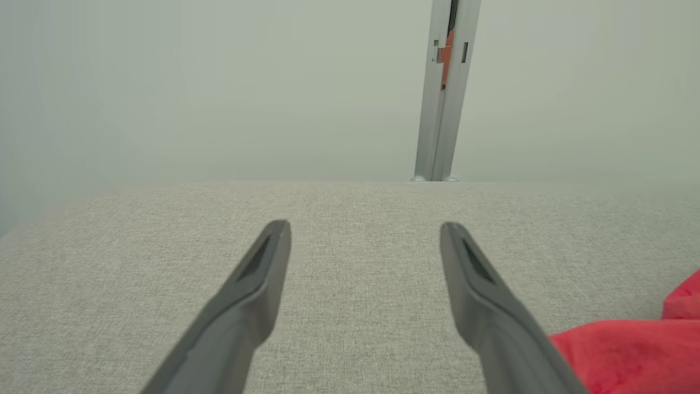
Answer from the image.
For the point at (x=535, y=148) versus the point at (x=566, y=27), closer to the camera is the point at (x=566, y=27).
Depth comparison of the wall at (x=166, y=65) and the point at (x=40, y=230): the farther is the wall at (x=166, y=65).
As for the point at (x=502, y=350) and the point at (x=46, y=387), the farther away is the point at (x=46, y=387).
